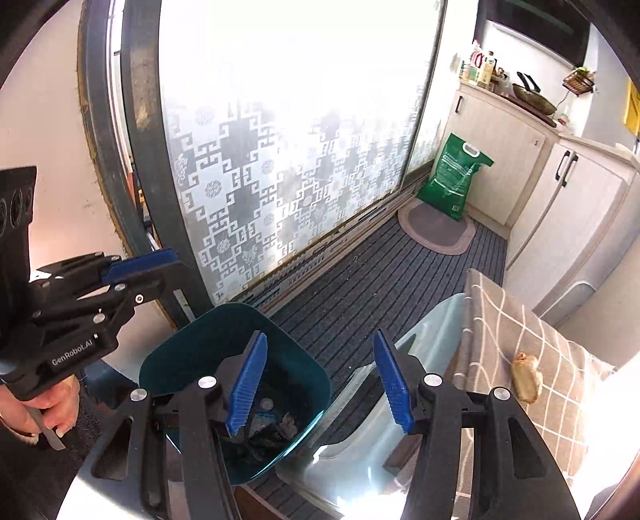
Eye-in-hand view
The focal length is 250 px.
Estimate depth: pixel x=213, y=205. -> 14.0 inches.
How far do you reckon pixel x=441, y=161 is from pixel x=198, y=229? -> 47.9 inches.
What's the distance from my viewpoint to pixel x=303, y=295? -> 29.1 inches.
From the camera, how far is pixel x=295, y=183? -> 19.0 inches.
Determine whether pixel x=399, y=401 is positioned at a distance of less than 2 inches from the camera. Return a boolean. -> False
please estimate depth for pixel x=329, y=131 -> 18.2 inches.
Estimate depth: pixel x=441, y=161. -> 42.6 inches.
